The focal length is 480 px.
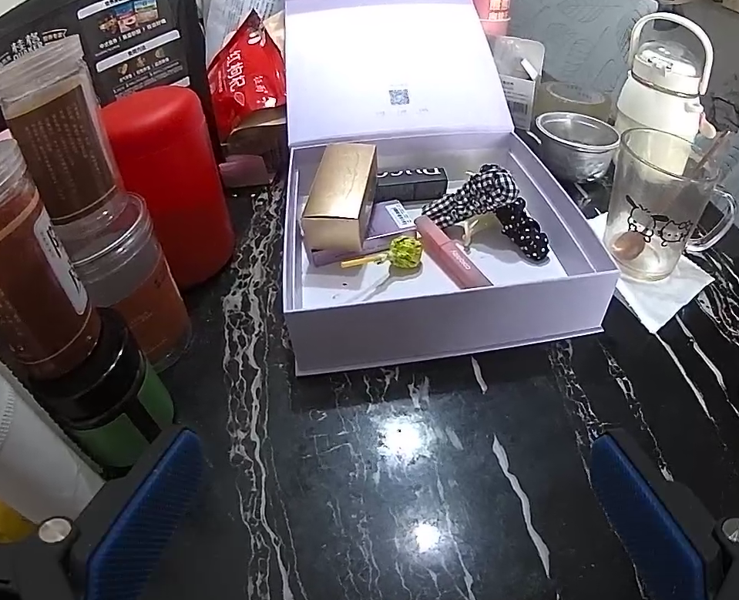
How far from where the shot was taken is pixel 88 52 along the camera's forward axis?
0.314 meters

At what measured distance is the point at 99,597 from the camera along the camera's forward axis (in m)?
0.059

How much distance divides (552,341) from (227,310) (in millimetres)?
247

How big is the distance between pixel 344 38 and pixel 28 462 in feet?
1.566

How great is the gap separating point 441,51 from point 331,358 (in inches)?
13.98

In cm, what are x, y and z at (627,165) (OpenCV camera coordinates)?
(19.2, -10.0, 30.6)

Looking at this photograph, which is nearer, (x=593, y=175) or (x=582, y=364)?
(x=582, y=364)

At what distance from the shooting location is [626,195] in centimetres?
31.9

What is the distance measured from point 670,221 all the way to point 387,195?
252mm

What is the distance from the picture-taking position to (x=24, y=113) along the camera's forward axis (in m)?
0.195

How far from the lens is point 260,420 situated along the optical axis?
0.950ft

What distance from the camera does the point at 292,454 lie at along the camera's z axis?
27.2cm

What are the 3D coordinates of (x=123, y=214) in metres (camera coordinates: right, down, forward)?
(-0.157, -0.054, 0.269)

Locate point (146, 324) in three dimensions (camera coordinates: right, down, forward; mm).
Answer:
(-149, 17, 291)

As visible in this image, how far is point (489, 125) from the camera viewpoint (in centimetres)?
43.7

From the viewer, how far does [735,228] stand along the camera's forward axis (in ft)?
1.335

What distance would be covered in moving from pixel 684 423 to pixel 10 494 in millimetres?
398

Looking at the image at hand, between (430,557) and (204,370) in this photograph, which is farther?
(204,370)

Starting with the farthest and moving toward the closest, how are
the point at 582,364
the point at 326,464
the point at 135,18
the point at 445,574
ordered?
the point at 135,18 → the point at 582,364 → the point at 326,464 → the point at 445,574

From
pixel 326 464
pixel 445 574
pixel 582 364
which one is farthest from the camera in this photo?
pixel 582 364

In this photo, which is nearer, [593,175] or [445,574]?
[445,574]

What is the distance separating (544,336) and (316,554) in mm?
209

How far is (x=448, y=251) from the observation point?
36.4 centimetres
